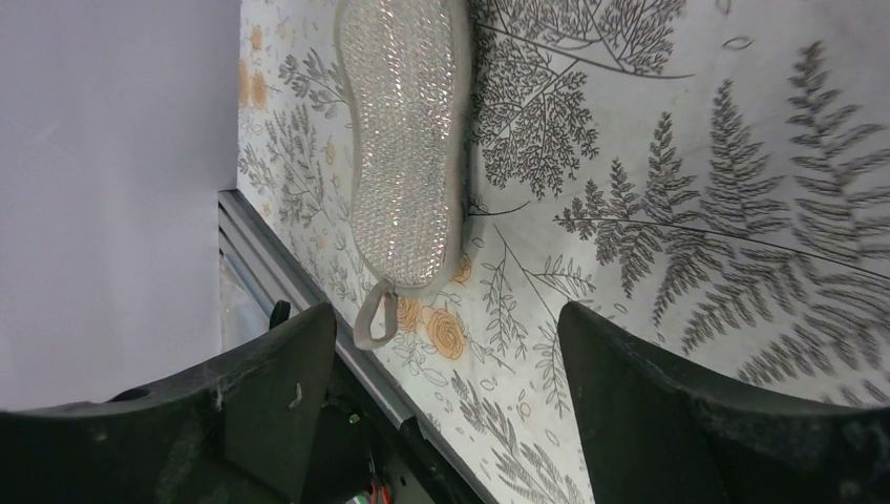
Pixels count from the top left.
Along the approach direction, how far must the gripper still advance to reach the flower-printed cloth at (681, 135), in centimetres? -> 3.4 cm
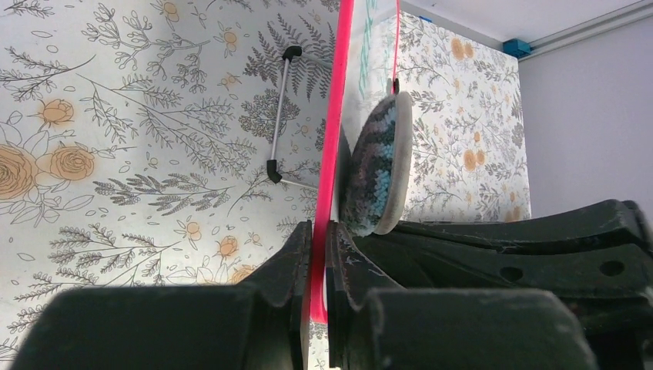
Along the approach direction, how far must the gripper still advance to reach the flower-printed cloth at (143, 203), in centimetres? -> 8.7 cm
